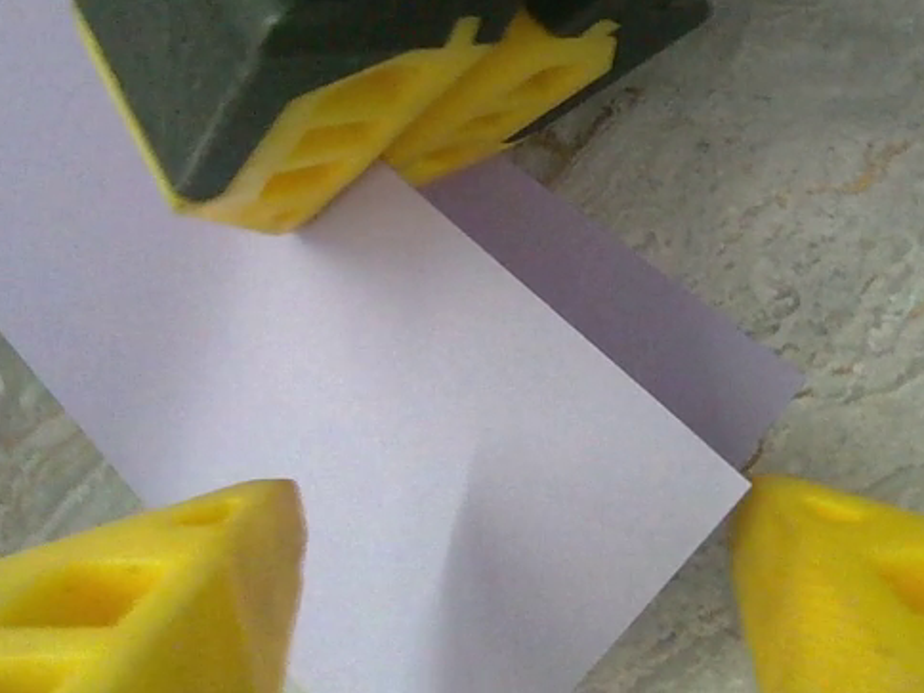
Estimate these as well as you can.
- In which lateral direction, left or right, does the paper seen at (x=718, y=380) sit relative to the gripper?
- Right.
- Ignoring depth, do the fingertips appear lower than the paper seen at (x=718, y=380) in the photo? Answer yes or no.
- Yes.
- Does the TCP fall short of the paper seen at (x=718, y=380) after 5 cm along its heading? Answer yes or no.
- No.
